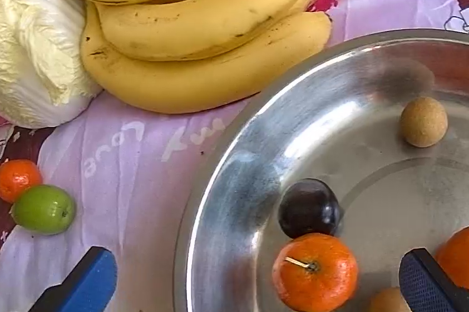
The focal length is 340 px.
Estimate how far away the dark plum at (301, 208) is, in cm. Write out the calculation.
Real size ≈ 2.9 cm
Endpoints: (277, 210), (339, 205)
Apparent size = sqrt((339 - 277)^2 + (210 - 205)^2) = 62 px
Depth = focal length * real size / apparent size = 340 * 2.9 / 62 = 15.9 cm
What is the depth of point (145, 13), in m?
0.187
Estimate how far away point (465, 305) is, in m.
0.070
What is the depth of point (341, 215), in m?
0.170
